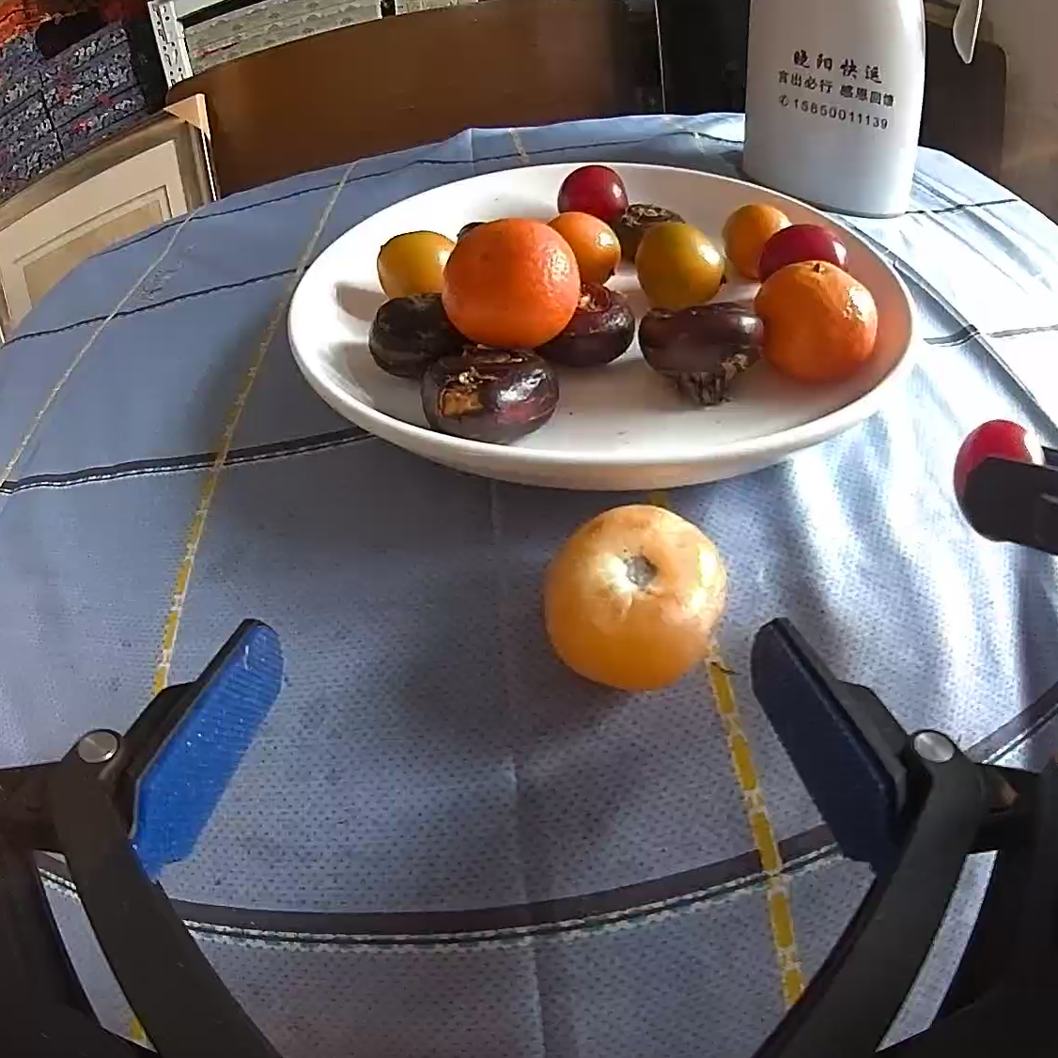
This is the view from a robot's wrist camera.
**Does moving the small red fruit at (802,243) to where the tall white thermos jug is mean moving it farther from the camera or closer to the camera?**
Farther

**From the camera's view, does the small red fruit at (802,243) sit to the right or to the left of the yellow fruit at (635,586)?**
Right

**Which side of the image would the tall white thermos jug move toward on its way to the white plate at (619,429), the left or the right?**
Left

**Is the yellow fruit at (635,586) too wide for the fingers, given they open to 9.4cm? Reply YES or NO.**
NO

**Thinking about the white plate at (619,429), would the yellow fruit at (635,586) need to go farther away from the camera or closer to the camera to end up in the same spot?**
Farther

**Should the small red fruit at (802,243) go down or up in the frame in order to reach the white plate at (619,429)?**
Down

**Up or down in the image: which way must the small red fruit at (802,243) move to reach the yellow fruit at (635,586)?**
Down

